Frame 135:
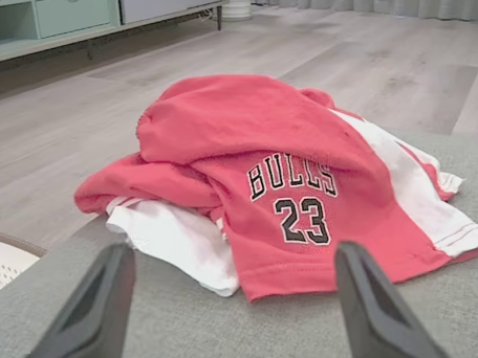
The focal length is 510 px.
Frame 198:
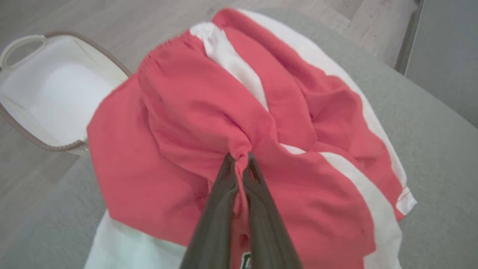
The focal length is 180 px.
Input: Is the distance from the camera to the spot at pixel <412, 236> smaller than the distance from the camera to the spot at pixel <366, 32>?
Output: Yes
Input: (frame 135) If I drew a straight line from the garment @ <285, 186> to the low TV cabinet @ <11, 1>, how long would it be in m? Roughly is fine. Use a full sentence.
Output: The straight-line distance between the garment @ <285, 186> and the low TV cabinet @ <11, 1> is 1.9 metres.
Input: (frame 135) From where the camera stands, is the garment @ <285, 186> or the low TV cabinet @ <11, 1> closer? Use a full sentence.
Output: Between the garment @ <285, 186> and the low TV cabinet @ <11, 1>, the lens is nearest to the garment.
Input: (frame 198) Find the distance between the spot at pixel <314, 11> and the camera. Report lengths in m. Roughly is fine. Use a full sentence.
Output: The distance between the lens and the spot at pixel <314, 11> is 0.9 metres.
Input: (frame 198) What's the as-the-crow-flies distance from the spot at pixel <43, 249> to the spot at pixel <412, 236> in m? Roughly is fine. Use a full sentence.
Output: The straight-line distance between the spot at pixel <43, 249> and the spot at pixel <412, 236> is 0.3 metres.
